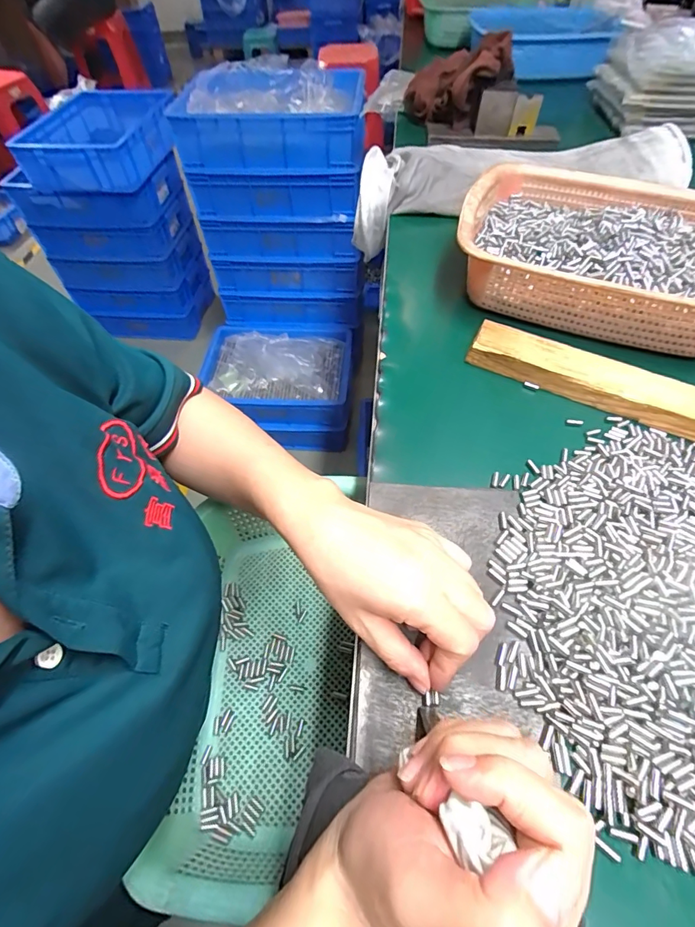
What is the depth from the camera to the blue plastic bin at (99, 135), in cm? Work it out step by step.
Edges: (6, 143), (173, 143)
Real size parallel to the image plane: about 43.9 cm
Apparent size = 173 - 6 = 167 px
Focal length: about 440 px
Distance = focal length * real size / apparent size = 440 * 43.9 / 167 = 115.7 cm
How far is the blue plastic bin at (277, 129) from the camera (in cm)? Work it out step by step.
Edges: (166, 118), (362, 118)
Real size parallel to the image plane: about 43.1 cm
Apparent size = 362 - 166 = 196 px
Distance = focal length * real size / apparent size = 440 * 43.1 / 196 = 96.8 cm
